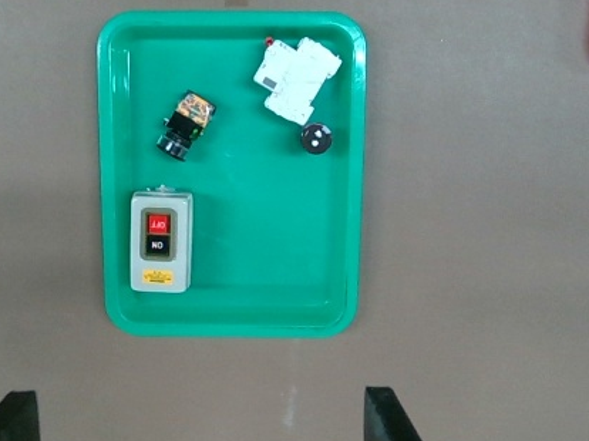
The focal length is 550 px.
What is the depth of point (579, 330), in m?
0.604
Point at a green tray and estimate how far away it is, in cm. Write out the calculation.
Pixel: (249, 255)
Edges: (229, 337), (232, 12)
Size in the image = √((232 - 229)² + (337 - 12)²) = 325 px
Actual size ≈ 33.0 cm
Depth = focal length · actual size / size in the image = 550 · 33.0 / 325 = 55.8 cm
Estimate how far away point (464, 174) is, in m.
0.578
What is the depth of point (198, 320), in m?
0.583
